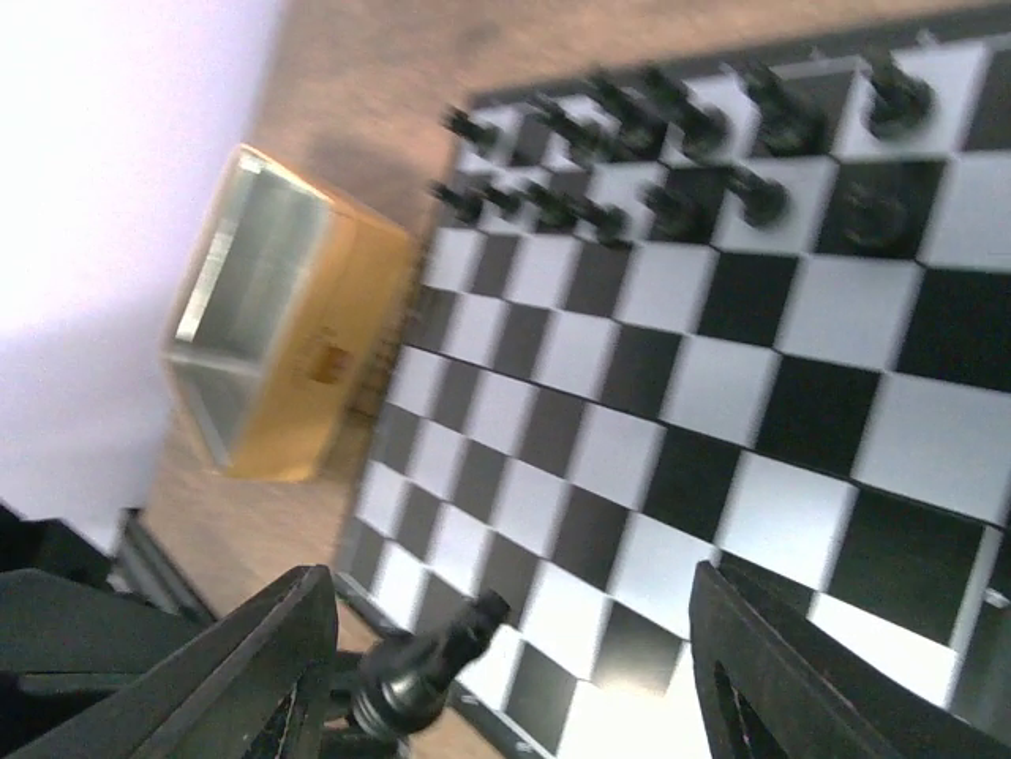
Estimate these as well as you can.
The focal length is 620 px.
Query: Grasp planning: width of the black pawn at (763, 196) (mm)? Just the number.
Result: 14
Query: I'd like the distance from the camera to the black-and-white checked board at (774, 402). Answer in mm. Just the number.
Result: 191
